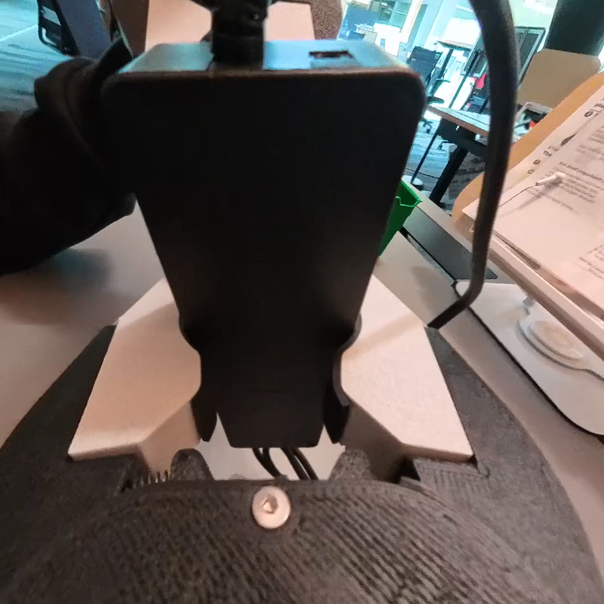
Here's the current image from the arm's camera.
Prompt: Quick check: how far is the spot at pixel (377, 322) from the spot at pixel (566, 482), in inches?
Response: 12.9 inches

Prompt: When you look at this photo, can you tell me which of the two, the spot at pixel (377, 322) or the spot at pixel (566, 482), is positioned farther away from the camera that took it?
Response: The spot at pixel (566, 482) is deeper.

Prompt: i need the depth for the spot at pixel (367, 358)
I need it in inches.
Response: 3.3 inches.

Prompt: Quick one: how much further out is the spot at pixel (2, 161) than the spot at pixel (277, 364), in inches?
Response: Roughly 4.4 inches.

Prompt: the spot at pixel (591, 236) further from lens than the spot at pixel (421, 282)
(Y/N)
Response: N

